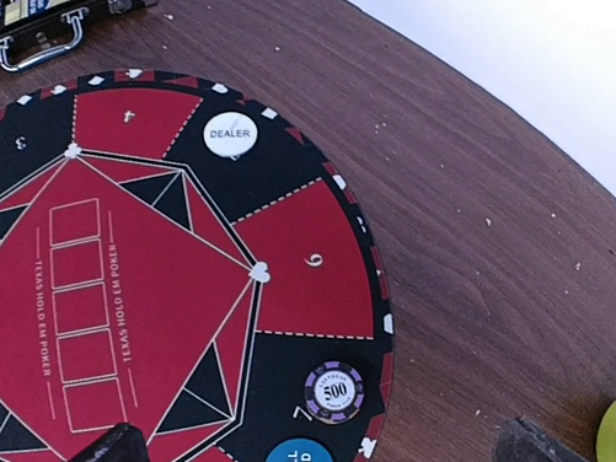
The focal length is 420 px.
Q: distance between pixel (290, 422) and pixel (336, 198)?
A) 9.9cm B) 18.3cm
=> B
what is distance of pixel (561, 368) to the camera
A) 124.4cm B) 247.2cm C) 62.6cm D) 31.5cm
=> D
Pixel (446, 62) is it farther from camera than pixel (290, 422)?
A) No B) Yes
=> B
